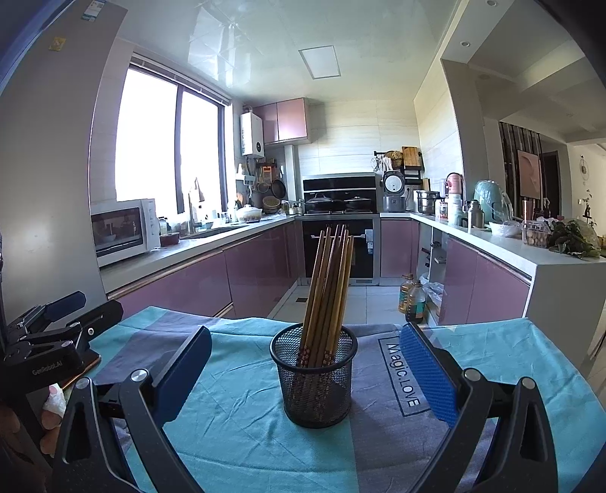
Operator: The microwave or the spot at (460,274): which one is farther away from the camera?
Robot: The spot at (460,274)
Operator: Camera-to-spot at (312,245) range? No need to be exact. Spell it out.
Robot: Two hundred fifty-one centimetres
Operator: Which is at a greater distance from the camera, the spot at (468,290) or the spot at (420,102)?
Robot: The spot at (420,102)
